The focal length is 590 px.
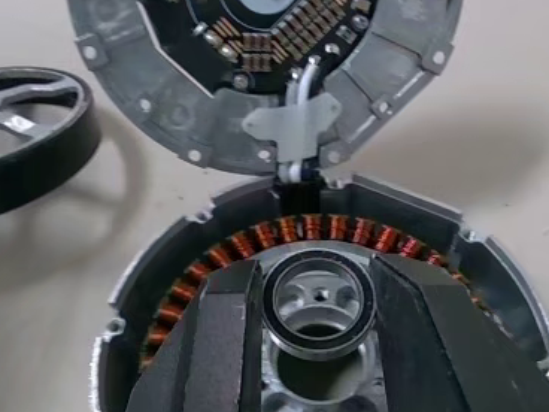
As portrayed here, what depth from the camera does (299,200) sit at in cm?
15.1

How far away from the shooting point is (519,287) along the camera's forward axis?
12.9cm

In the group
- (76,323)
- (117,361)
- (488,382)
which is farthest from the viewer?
(76,323)

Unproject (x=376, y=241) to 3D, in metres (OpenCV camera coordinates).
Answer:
(0.025, 0.008, 0.145)

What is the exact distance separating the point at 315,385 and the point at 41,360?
0.08 meters

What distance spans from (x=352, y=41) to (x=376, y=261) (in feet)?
0.23

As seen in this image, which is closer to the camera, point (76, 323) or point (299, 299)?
point (299, 299)

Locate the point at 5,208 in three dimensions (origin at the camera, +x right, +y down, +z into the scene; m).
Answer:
(-0.072, 0.000, 0.154)

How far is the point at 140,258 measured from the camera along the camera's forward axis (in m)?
0.14

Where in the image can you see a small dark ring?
[317,308]

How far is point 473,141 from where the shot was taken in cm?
19.9

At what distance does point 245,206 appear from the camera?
15.0 centimetres

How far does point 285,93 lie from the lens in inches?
5.85

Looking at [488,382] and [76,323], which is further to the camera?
[76,323]

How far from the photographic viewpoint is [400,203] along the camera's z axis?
14.6cm

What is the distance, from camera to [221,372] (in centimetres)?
7.0

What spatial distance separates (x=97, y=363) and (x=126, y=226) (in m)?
0.07

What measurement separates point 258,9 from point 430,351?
9.8 cm
